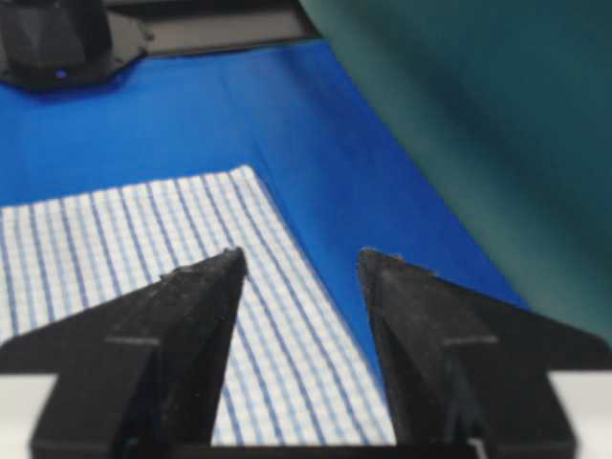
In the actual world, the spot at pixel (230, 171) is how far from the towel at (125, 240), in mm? 115
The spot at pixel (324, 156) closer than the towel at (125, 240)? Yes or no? no
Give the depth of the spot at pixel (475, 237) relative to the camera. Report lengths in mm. 510
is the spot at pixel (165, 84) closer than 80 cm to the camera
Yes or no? yes
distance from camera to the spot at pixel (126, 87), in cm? 59.9
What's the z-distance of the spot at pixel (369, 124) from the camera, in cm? 60.0
